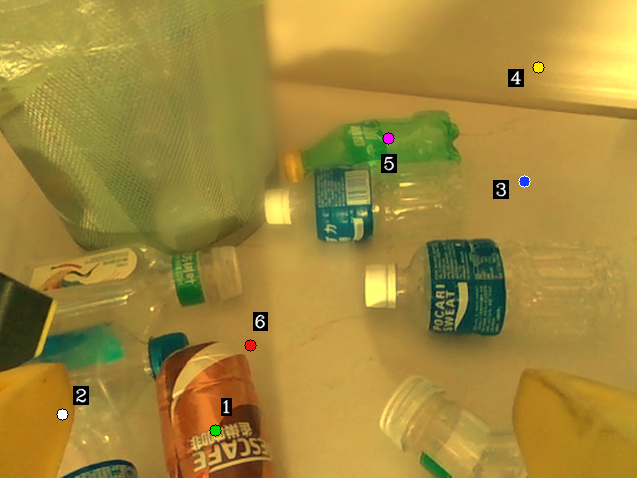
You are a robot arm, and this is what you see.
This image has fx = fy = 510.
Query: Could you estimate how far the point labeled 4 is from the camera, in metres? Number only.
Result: 0.559
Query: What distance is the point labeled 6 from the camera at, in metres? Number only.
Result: 0.374
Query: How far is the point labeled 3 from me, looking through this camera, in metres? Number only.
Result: 0.476
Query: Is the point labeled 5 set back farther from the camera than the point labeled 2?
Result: Yep.
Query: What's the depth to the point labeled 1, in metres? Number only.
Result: 0.269
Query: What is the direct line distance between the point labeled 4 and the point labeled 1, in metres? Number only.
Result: 0.505
